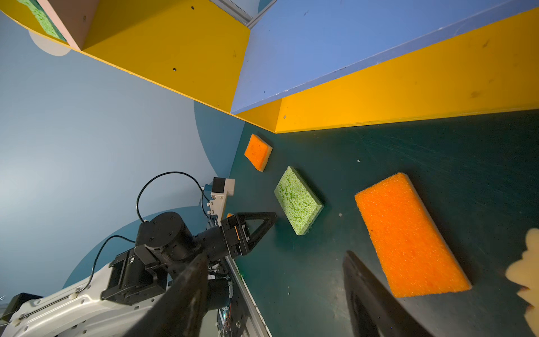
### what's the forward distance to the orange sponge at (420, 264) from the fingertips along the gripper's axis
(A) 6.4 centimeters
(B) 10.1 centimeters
A

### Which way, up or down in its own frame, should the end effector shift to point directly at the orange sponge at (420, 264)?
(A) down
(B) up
A

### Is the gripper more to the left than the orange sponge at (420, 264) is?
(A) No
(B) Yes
B

